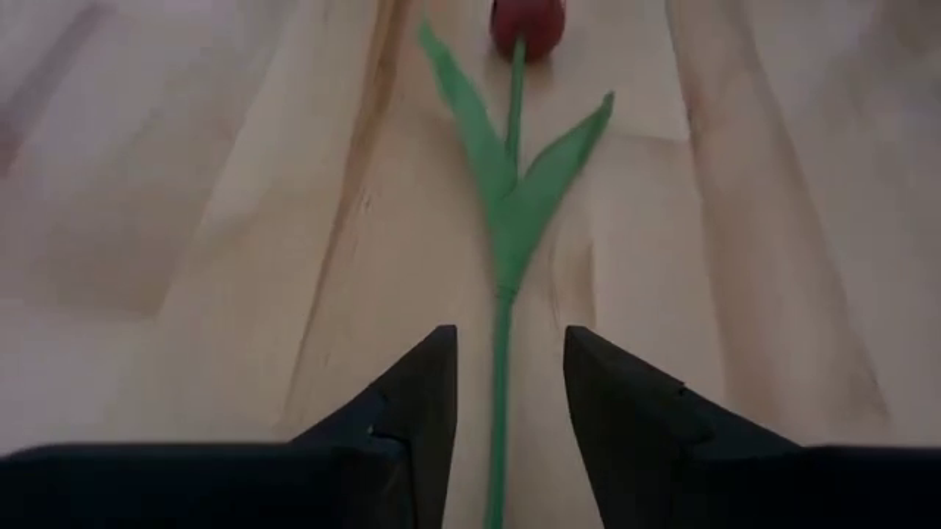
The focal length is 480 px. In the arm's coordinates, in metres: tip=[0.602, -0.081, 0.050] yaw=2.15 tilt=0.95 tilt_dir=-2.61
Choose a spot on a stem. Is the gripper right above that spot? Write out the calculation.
Stem: at (515, 118)
Spot straight below the gripper: (501, 396)
Error right in the picture ≈ 0.007 m
Error up in the picture ≈ 0.109 m
Picture right, in the arm's axes = (cos(yaw), sin(yaw)) = (cos(2.15), sin(2.15)) = (-0.547, 0.837)
Picture up, in the arm's axes = (-sin(yaw), cos(yaw)) = (-0.837, -0.547)
Move = error right * picture right + error up * picture up = 0.007 * (-0.547, 0.837) + 0.109 * (-0.837, -0.547) = (-0.095, -0.054) m
Target = tip + move = (0.602, -0.081) + (-0.095, -0.054) = (0.507, -0.135) m
Length of the move = sqrt((-0.095)^2 + (-0.054)^2) = 0.109 m
Lined up (within 0.02 m)? 0.109 >= 0.02, so no
